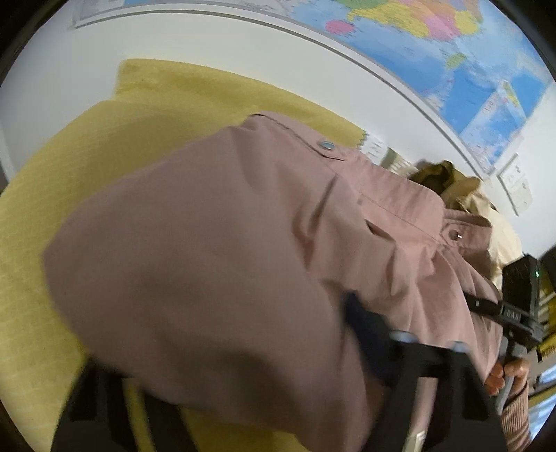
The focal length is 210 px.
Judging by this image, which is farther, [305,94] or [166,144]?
[305,94]

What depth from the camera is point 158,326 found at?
0.243ft

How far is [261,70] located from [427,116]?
279 mm

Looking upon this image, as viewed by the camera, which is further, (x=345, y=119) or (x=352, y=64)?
(x=345, y=119)

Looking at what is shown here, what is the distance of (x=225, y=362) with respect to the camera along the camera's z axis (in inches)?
2.97

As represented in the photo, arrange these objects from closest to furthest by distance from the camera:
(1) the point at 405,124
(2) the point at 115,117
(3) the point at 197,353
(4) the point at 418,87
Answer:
(3) the point at 197,353 < (2) the point at 115,117 < (4) the point at 418,87 < (1) the point at 405,124

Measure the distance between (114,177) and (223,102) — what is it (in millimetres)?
190

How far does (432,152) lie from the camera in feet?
0.969

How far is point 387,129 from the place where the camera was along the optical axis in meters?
0.291

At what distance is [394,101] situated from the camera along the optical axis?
248 mm

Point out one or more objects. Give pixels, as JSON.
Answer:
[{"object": "yellow cover", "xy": [70, 181]}]

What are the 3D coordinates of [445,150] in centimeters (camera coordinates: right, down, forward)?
(31.6, -16.3, 28.4)

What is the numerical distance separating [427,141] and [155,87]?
462 millimetres

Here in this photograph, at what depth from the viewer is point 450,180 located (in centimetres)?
26.3

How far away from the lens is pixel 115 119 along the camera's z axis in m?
0.167

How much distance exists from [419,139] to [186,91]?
0.390m

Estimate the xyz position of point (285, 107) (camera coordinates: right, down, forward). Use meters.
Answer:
(0.011, -0.186, 0.267)

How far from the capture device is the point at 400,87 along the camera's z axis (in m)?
0.227
